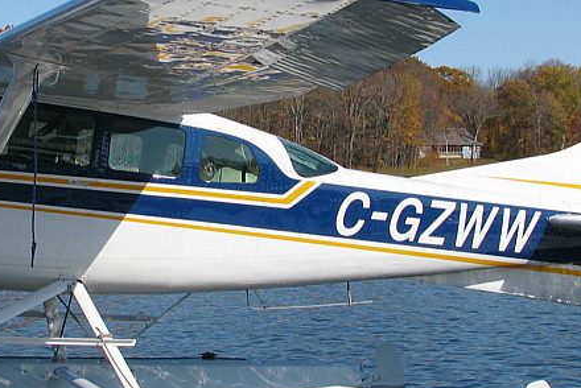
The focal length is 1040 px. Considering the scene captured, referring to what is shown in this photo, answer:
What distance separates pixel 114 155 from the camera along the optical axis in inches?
280

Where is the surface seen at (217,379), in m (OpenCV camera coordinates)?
(-0.61, 1.55, 8.60)

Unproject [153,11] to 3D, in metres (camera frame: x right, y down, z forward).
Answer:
(-0.64, -0.86, 4.85)

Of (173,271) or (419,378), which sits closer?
(173,271)

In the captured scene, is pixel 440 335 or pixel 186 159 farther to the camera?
pixel 440 335

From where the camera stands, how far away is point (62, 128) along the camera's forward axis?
6.96m

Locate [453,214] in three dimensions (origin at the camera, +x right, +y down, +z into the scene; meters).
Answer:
(1.22, 0.16, 8.01)

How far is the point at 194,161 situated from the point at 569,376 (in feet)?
20.3

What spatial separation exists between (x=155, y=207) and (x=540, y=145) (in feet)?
255

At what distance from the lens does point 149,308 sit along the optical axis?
1516 cm

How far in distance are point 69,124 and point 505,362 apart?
7.11 meters

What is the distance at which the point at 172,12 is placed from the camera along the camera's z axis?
16.0 ft

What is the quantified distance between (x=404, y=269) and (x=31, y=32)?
3802 millimetres

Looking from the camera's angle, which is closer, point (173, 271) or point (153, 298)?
point (173, 271)

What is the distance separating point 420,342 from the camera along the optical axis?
13645mm

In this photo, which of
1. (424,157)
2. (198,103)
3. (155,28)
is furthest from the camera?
(424,157)

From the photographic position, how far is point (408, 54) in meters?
5.23

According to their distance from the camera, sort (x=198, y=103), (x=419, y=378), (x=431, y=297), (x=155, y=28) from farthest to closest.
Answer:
(x=431, y=297) > (x=419, y=378) > (x=198, y=103) > (x=155, y=28)

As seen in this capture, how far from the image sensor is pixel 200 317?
50.3 ft

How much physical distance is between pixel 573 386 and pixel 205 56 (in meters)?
7.09

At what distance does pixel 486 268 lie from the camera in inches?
323

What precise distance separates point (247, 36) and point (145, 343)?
820 centimetres

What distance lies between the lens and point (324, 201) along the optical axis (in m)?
7.68
